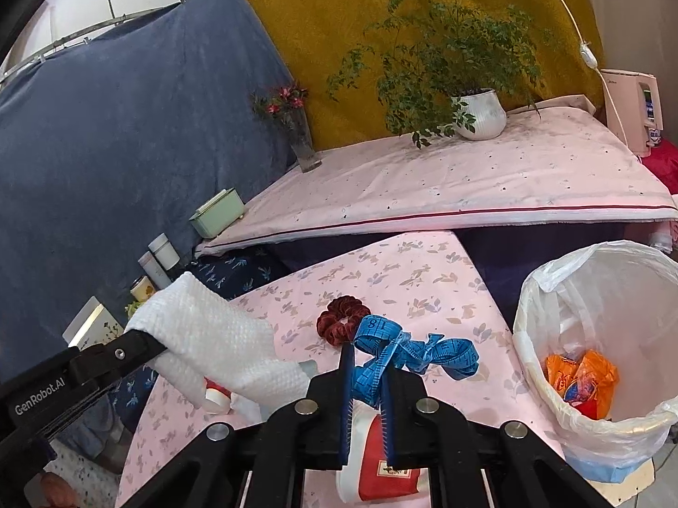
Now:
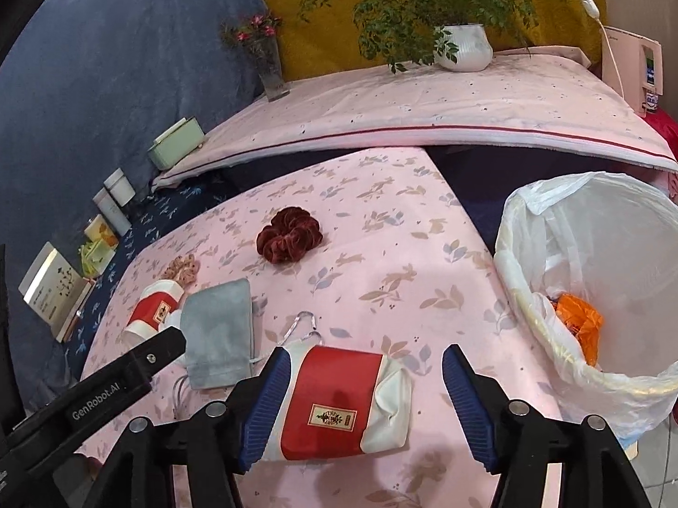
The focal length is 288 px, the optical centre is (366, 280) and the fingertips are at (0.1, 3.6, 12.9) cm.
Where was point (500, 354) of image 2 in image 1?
[516, 412]
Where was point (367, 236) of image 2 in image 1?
[411, 322]
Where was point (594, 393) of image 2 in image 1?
[586, 436]
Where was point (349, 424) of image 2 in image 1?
[407, 473]
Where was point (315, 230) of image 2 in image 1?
[368, 317]
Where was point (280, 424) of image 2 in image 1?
[356, 474]
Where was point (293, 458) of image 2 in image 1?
[365, 499]
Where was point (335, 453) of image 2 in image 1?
[397, 495]
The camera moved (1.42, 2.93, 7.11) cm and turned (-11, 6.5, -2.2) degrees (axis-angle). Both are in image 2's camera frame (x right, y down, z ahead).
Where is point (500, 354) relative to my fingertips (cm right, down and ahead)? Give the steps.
In image 1: (516, 412)
Lens distortion: too large to triangulate
Depth: about 17.5 cm
Right of the camera: about 9.1 cm
Down from the camera: about 5.0 cm
From the fingertips = (right, down, depth) - fingertips = (9.1, 5.0, 17.5) - (0.1, 3.6, 12.9) = (9.0, 1.4, 4.6) cm
Would closing now pinch that exact spot? no
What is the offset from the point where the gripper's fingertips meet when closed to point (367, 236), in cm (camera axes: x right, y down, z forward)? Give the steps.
In image 1: (411, 322)
Lens distortion: small
Corrected for the turn = (411, 322) rotated by (11, -6.5, 2.2) degrees = (377, 267)
Shift in y = 267 - 236 = 31 px
Pixels from centre = 267 - 280 = -13 px
Depth = (focal length * move down - pixels from centre * move ahead) / shift = (288 * 2.93 - (-13) * 7.11) / 31 = (843.84 - (-92.43)) / 31 = 936.27 / 31 = 30.2 cm
Right of the camera = (x - centre x) * depth / focal length = (367 - 366) * 30.2 / 288 = 0.1 cm
Down from the camera = (y - centre y) * depth / focal length = (236 - 280) * 30.2 / 288 = -4.6 cm
From the fingertips = (right, down, depth) - fingertips = (0.1, -4.6, 30.2) - (0.1, 3.6, 12.9) = (0.0, -8.2, 17.3) cm
Would closing now pinch that exact spot? no
